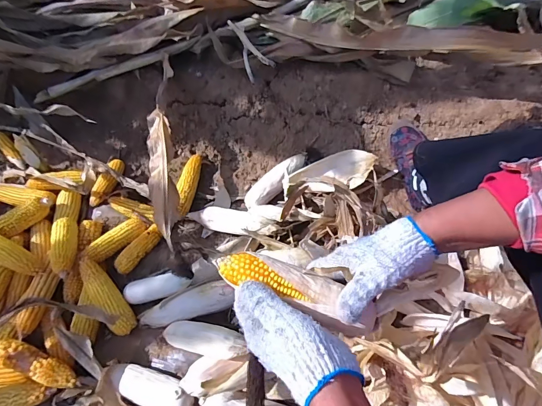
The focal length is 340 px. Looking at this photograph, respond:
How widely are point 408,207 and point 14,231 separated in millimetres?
942

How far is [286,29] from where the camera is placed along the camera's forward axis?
3.037ft

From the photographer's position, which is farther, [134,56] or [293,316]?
[134,56]

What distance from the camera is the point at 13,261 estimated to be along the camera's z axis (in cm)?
72.3

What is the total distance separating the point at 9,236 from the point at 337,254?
31.70 inches

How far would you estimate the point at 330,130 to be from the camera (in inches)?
35.00

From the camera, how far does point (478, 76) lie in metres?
0.896

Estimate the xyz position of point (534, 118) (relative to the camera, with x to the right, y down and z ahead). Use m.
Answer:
(0.607, -0.194, 0.784)

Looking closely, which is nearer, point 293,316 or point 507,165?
point 293,316

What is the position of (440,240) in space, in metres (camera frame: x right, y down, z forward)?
(0.170, 0.038, 0.342)

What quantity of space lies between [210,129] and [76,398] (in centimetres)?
70.4

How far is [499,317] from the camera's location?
62.9cm

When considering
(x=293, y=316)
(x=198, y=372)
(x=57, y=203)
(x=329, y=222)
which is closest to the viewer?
(x=293, y=316)

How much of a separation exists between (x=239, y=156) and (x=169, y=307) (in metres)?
0.435

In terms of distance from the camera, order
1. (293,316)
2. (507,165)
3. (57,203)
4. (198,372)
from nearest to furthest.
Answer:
(293,316), (507,165), (198,372), (57,203)

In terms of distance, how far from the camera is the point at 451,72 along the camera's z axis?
910 millimetres

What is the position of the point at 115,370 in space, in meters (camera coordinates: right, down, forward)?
(-0.309, 0.334, 0.678)

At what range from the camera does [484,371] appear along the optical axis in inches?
23.21

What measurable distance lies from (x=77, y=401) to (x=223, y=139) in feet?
2.246

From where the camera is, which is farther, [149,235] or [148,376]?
[149,235]

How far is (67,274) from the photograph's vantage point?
72.1 cm

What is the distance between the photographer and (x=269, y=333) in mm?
300

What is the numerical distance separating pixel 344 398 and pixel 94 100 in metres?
1.051
